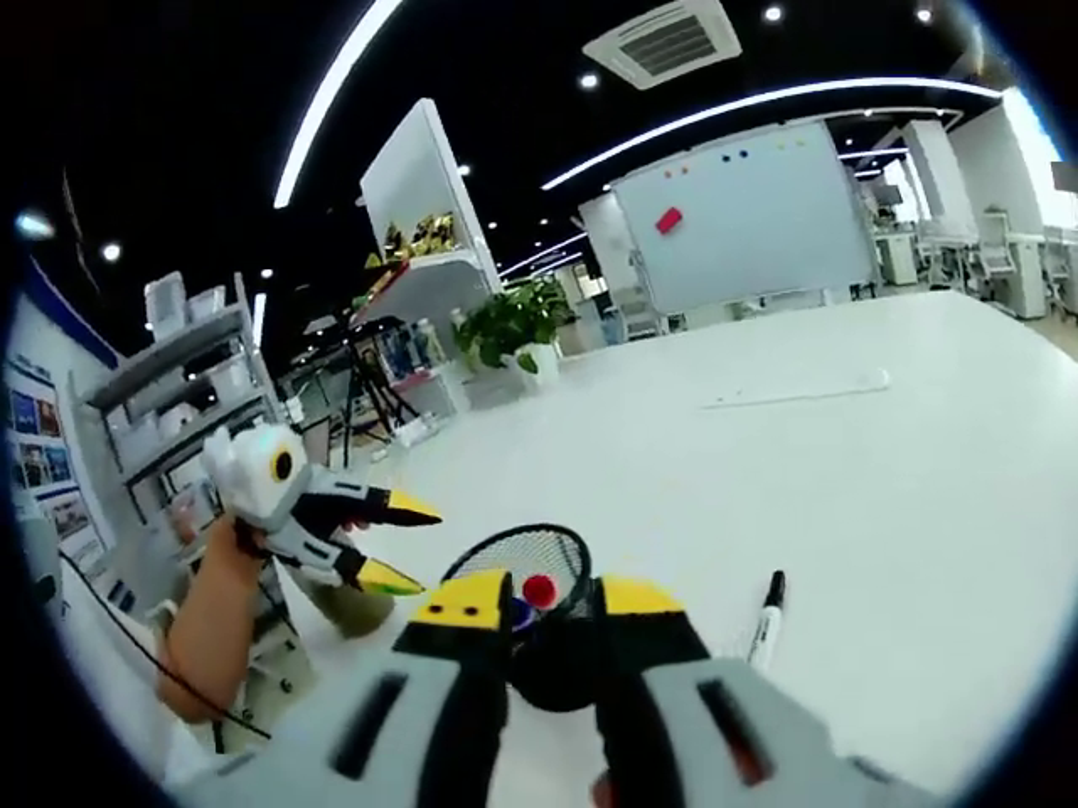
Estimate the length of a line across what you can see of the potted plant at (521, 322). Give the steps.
True span ≈ 31.1 cm
Opposite edges: (497, 367), (545, 278)
Span in the image = √((545 - 497)² + (367 - 278)²) = 101 px
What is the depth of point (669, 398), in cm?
59.3
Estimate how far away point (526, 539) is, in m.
0.207
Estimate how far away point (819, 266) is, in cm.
89.8
